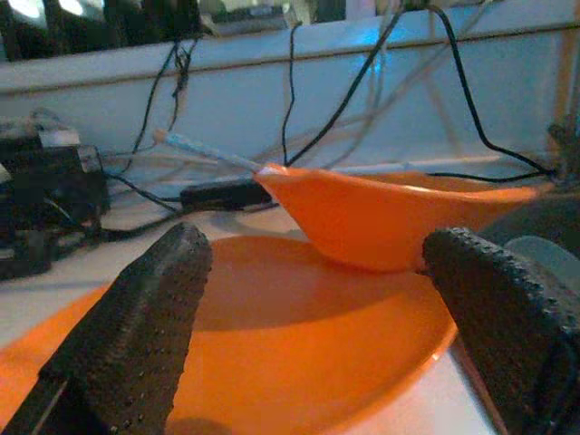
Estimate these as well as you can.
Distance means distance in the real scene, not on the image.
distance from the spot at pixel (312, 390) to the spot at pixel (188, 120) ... 49 cm
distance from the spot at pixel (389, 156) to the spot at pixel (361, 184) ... 37 cm
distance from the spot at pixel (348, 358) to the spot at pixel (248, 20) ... 44 cm
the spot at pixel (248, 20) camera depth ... 47 cm
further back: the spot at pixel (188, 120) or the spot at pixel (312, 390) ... the spot at pixel (188, 120)
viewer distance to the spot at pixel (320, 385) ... 17 cm
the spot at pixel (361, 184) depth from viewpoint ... 20 cm
